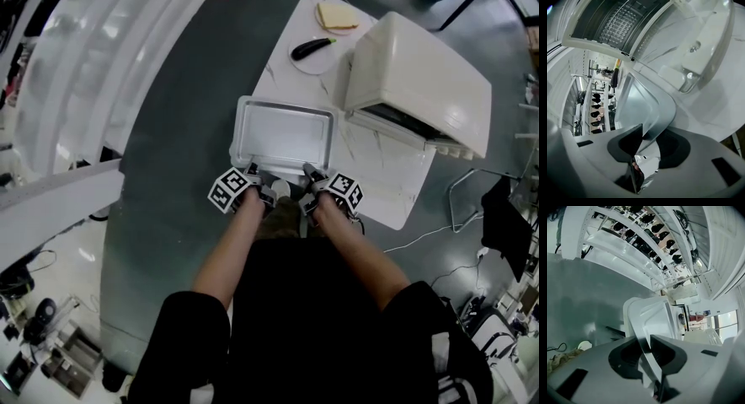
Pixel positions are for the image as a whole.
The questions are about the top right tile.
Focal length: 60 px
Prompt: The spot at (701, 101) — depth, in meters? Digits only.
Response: 0.058

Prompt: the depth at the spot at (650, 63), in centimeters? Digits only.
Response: 13.8

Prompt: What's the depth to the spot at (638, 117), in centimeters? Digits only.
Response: 15.3

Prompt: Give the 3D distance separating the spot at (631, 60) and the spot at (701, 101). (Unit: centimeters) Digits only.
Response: 26.8

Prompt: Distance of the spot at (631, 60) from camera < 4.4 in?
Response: No.

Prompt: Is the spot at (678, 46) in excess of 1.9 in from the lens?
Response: Yes.

